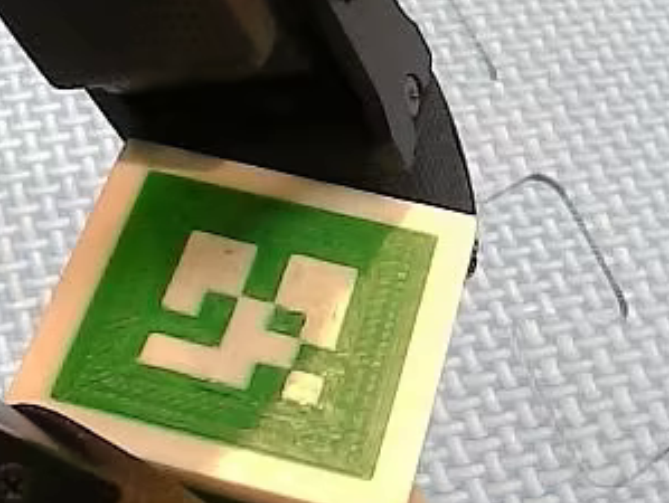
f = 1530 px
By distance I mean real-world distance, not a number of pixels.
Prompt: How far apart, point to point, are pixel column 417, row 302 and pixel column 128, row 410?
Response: Roughly 2.8 cm.

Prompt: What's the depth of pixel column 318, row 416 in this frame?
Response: Roughly 12.9 cm.

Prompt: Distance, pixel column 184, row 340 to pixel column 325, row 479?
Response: Roughly 1.9 cm.

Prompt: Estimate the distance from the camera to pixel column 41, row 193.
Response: Roughly 22.9 cm.

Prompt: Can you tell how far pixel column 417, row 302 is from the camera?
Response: Roughly 13.8 cm.

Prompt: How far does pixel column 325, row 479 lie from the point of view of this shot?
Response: Roughly 12.5 cm.

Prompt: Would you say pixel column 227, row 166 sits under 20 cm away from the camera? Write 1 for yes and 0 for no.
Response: 1

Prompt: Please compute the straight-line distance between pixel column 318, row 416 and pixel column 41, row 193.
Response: Roughly 11.1 cm.

